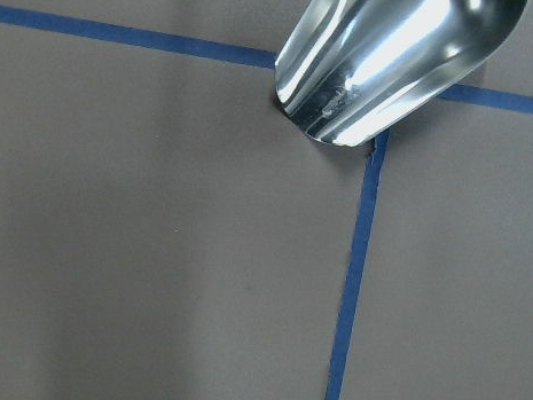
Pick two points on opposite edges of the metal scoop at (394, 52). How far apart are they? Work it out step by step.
Real size: about 11.6 cm
Edges: (279, 52), (492, 52)
Apparent size = 492 - 279 = 213 px
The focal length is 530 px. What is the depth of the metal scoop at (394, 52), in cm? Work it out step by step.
Distance = focal length * real size / apparent size = 530 * 11.6 / 213 = 28.9 cm
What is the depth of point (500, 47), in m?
0.29
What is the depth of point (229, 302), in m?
0.33
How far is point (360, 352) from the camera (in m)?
0.33
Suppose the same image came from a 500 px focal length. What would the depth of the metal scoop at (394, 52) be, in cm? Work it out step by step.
Distance = focal length * real size / apparent size = 500 * 11.6 / 213 = 27.2 cm
